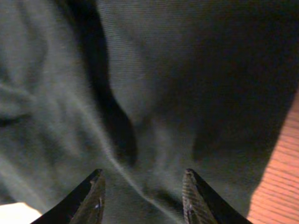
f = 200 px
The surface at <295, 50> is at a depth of 0.108 m.
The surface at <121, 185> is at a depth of 0.155 m.
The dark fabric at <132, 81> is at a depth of 0.129 m.
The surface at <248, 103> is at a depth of 0.121 m.
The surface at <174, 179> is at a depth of 0.143 m.
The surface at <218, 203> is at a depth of 0.063 m.
